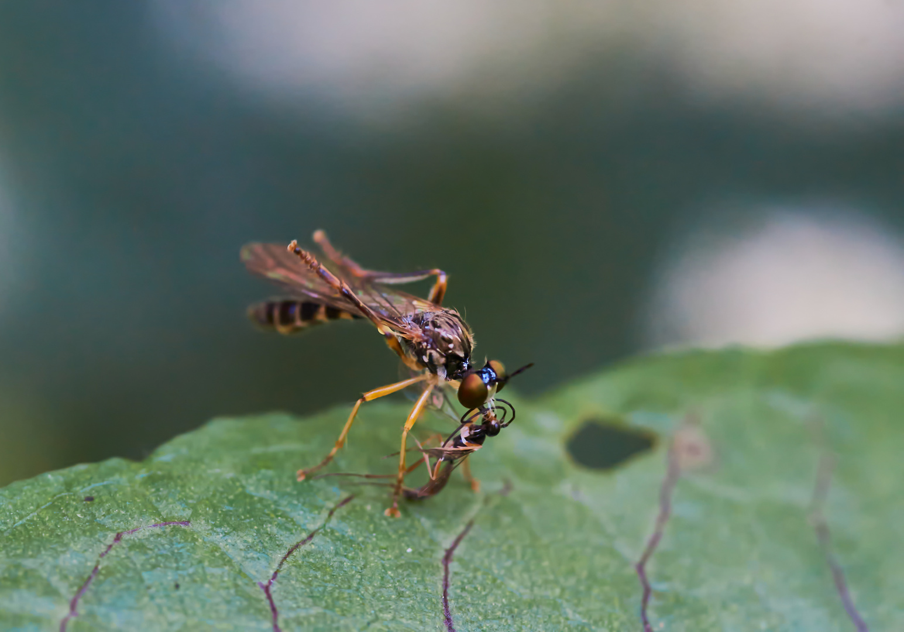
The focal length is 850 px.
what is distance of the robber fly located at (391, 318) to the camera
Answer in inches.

It's roughly 1.2 inches from the lens.

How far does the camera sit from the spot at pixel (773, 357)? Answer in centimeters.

Looks like 3.3 centimeters.

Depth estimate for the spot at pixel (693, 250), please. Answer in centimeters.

Roughly 3.9 centimeters from the viewpoint.

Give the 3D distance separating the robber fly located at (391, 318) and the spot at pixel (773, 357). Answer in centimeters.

Just about 1.5 centimeters.

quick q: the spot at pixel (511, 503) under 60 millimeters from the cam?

Yes

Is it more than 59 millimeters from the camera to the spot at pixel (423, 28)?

No

